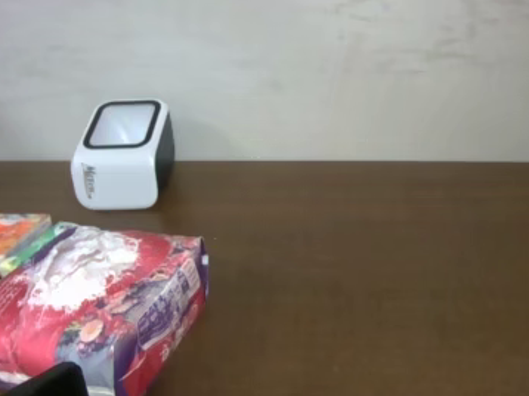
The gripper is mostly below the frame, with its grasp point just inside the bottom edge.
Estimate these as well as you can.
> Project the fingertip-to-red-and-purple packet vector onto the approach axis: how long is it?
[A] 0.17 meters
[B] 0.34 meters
A
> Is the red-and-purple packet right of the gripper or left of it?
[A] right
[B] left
B
